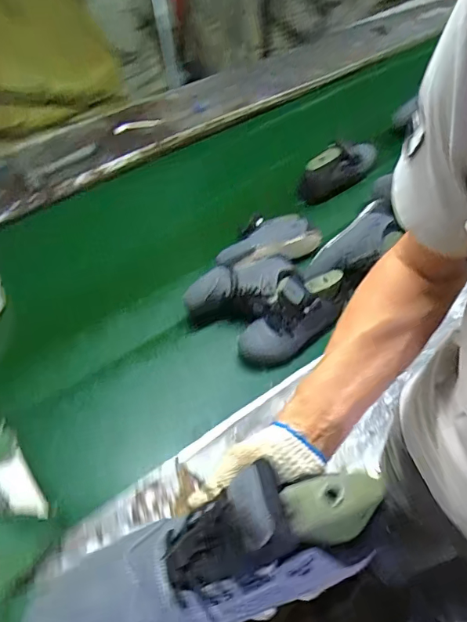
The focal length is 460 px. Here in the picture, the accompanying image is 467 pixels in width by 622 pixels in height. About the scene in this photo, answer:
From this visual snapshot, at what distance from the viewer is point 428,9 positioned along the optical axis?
1.663 m

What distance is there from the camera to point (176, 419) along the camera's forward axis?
0.938 m

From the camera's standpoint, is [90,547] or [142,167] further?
[142,167]

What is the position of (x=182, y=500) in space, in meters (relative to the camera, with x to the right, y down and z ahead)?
(-0.082, 0.303, 0.731)

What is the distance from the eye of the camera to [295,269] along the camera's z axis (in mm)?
1009

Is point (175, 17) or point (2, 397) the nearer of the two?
point (2, 397)

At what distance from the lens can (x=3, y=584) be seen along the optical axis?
62.0cm

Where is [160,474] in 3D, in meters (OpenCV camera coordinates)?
(-0.123, 0.274, 0.766)

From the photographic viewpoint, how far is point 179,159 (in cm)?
132.8

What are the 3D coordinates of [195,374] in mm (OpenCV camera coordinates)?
(-79, 132, 955)

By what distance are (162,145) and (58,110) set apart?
2.192ft

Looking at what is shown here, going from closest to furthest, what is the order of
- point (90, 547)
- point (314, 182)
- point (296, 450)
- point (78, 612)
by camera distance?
1. point (78, 612)
2. point (296, 450)
3. point (90, 547)
4. point (314, 182)

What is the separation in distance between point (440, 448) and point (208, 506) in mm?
305

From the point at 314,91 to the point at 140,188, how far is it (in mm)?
650

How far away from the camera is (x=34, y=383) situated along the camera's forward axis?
3.044 ft

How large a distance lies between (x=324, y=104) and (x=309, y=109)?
7.1cm

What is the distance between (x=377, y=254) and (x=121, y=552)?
841 millimetres

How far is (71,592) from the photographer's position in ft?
1.126

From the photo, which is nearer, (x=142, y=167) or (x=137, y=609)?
(x=137, y=609)

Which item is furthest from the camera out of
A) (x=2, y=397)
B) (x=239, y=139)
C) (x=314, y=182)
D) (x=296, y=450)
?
(x=239, y=139)

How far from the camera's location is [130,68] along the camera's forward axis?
6.689 ft

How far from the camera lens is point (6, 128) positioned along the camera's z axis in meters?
1.696

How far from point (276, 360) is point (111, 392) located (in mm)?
332
